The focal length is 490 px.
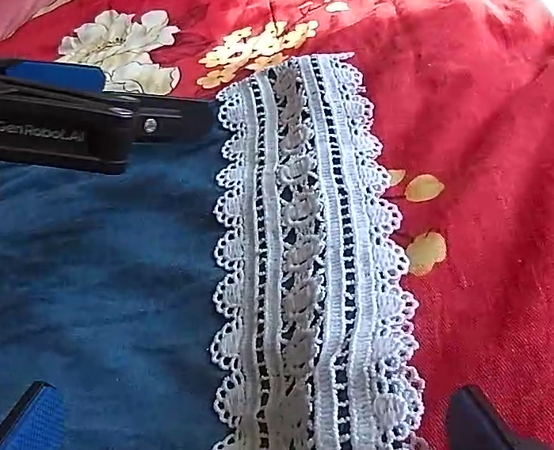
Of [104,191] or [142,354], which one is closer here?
[142,354]

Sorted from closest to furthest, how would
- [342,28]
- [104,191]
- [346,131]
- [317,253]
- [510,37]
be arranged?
1. [317,253]
2. [346,131]
3. [104,191]
4. [510,37]
5. [342,28]

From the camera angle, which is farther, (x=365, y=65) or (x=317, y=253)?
(x=365, y=65)

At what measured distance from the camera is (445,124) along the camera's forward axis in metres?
0.211

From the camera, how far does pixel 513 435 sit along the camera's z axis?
8.3 centimetres

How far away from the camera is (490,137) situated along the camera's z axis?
193 mm

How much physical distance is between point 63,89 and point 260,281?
93 millimetres

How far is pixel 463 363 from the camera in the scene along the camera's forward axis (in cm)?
13.1

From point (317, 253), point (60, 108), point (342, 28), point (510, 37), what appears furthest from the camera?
point (342, 28)

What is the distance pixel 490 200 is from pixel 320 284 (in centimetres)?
7.4

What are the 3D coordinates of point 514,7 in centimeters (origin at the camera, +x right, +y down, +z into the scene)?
(16.2, -15.0, 28.0)

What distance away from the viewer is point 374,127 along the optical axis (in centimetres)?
21.8

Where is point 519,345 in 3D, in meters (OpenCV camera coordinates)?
(0.072, 0.034, 0.128)

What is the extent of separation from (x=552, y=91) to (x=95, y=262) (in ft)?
0.739

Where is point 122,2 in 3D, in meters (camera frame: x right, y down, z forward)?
(-0.165, -0.245, 0.474)

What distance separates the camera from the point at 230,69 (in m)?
0.331

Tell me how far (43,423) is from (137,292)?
0.292 feet

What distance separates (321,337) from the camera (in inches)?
5.25

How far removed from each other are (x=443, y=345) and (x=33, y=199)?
0.220 m

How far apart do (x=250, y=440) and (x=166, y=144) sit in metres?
0.153

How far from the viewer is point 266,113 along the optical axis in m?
0.217

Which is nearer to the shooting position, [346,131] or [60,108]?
[60,108]

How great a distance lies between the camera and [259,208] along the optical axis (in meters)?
0.184
